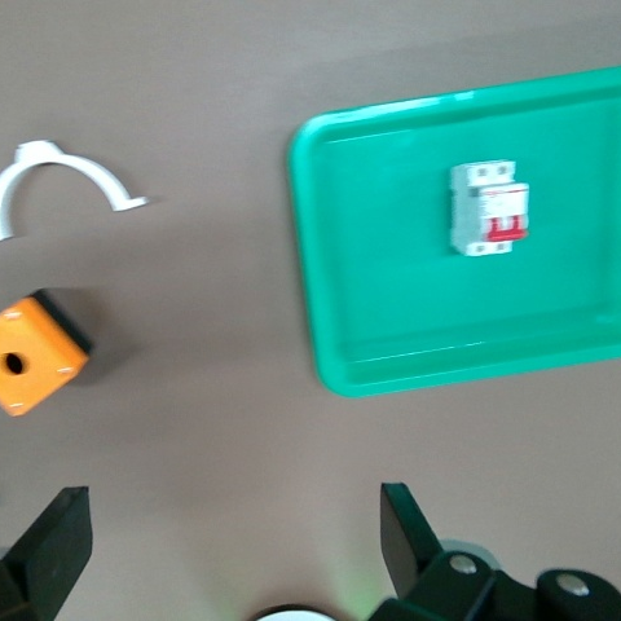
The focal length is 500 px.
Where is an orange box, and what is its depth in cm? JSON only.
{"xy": [30, 349], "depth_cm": 42.2}
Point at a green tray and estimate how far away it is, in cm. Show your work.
Pixel: (410, 313)
Edge pixels: (476, 89), (520, 371)
Size in pixels = √((520 − 476)² + (371 − 89)²) = 285 px
Actual size ≈ 26.3 cm
Depth = focal length × actual size / size in pixels = 500 × 26.3 / 285 = 46.1 cm
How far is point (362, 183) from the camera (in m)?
0.45
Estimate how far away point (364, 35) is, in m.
0.41
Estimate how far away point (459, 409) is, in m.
0.53
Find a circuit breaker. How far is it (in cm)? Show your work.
Pixel: (490, 220)
Edge pixels: (490, 162), (490, 254)
Size in pixels = 254 − 162 = 92 px
Actual size ≈ 7.6 cm
Depth = focal length × actual size / size in pixels = 500 × 7.6 / 92 = 41.3 cm
